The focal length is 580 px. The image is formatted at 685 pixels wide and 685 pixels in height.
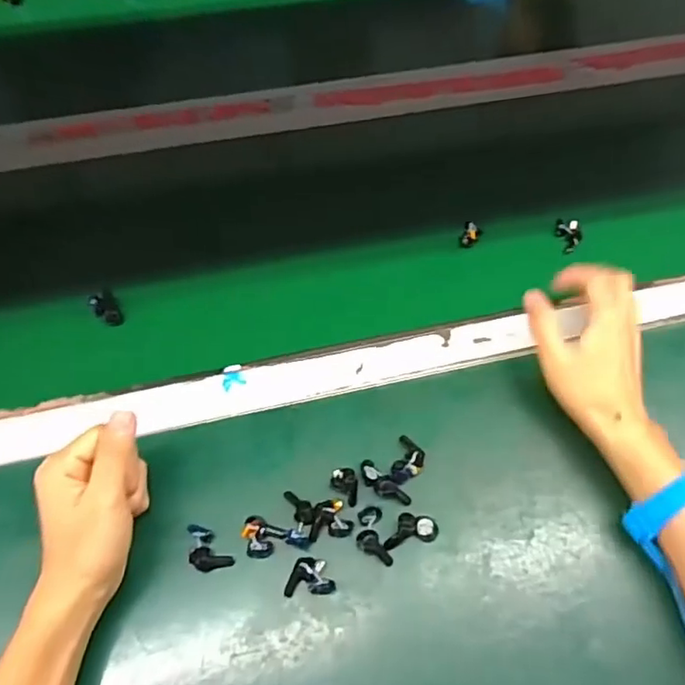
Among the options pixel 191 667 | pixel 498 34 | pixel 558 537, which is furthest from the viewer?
pixel 498 34

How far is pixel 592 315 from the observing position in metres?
0.457

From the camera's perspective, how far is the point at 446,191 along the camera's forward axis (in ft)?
2.873

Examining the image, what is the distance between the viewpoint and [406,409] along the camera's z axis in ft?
1.582

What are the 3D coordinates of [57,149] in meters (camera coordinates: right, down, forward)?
(-0.361, -0.244, 0.738)

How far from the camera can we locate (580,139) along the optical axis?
82.8 centimetres

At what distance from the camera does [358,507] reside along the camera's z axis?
0.443 meters

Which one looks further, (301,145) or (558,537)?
(301,145)

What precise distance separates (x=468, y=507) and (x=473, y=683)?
11.8 centimetres

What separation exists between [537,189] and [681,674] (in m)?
0.662

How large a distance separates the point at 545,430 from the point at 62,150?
2.180ft

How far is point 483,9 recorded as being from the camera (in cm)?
147.9

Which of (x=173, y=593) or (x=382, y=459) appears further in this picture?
(x=382, y=459)

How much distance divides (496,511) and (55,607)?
12.20 inches

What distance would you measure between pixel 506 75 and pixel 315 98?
0.847 feet

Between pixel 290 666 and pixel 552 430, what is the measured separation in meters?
0.268

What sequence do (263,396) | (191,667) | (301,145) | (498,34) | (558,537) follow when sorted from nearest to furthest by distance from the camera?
(191,667)
(558,537)
(263,396)
(301,145)
(498,34)

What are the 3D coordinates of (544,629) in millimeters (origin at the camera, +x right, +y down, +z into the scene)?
(141, 200, 404)

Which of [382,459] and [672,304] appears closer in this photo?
[382,459]

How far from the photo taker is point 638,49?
78.3cm

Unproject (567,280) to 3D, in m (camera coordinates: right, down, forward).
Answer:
(0.190, -0.053, 0.485)

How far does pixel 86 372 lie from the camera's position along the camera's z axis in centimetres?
99.7

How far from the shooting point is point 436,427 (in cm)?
47.6
